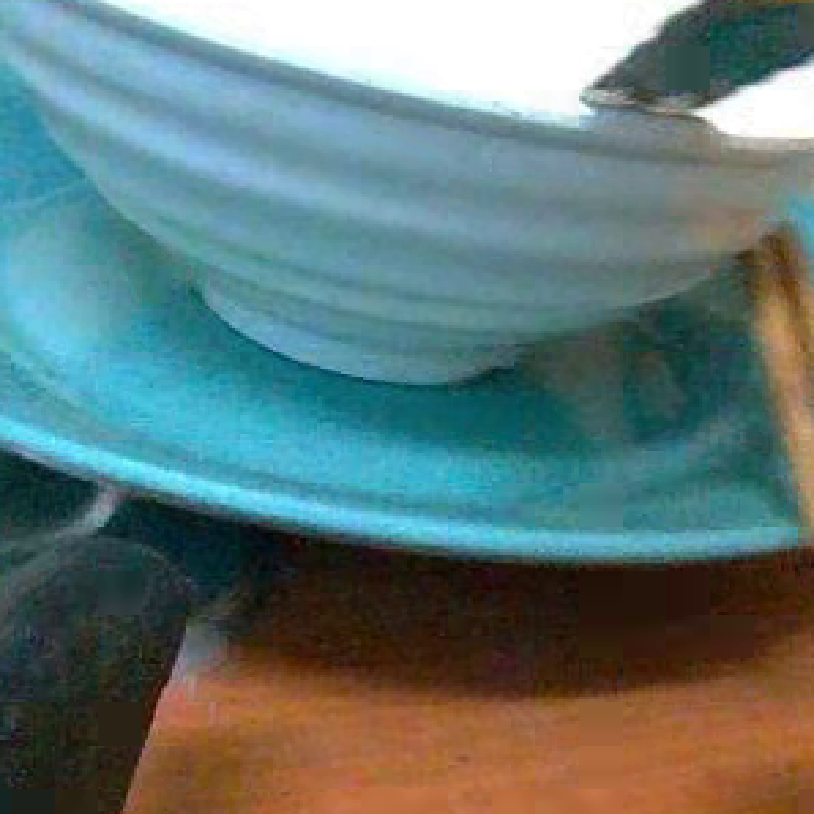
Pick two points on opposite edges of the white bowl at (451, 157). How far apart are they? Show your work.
Physical span ~ 11.0 cm
Edge pixels: (2, 52), (763, 230)
Span in the image = sqrt((763 - 2)**2 + (230 - 52)**2) = 782 px
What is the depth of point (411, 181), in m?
0.13
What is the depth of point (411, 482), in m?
0.17
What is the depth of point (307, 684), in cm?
14.6
